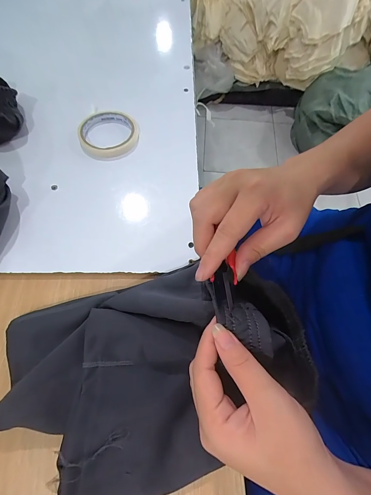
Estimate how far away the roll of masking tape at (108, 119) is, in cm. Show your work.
Edge pixels: (77, 134), (139, 134)
Actual span ≈ 10.0 cm
Apparent span = 139 − 77 = 62 px
Focal length ≈ 260 px
Depth = focal length × actual span / apparent span = 260 × 10.0 / 62 = 41.9 cm
